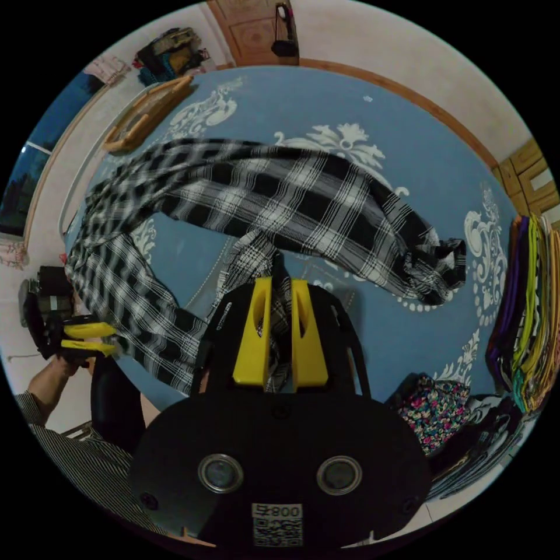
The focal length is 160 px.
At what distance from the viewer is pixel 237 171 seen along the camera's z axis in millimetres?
271

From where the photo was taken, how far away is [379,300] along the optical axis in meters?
0.25

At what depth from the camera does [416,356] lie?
0.770ft

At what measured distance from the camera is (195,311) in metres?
0.30

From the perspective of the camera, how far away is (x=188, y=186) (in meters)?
0.28

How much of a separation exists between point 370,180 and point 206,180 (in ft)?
1.07

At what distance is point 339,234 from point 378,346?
208mm

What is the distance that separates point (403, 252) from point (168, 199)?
1.605 ft

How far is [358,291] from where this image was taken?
0.841ft

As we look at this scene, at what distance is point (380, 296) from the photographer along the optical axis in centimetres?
25.1

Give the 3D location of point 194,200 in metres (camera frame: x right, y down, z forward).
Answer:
(-0.183, -0.177, 0.285)

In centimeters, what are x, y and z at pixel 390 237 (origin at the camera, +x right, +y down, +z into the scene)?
(18.8, -8.2, 23.9)

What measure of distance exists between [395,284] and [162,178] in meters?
0.57

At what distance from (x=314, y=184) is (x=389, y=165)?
0.592ft

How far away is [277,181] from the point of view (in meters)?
0.27

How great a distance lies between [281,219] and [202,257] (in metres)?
0.17

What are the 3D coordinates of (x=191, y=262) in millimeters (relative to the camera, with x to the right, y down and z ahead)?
(-188, -48, 304)

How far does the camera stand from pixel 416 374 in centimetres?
22.1
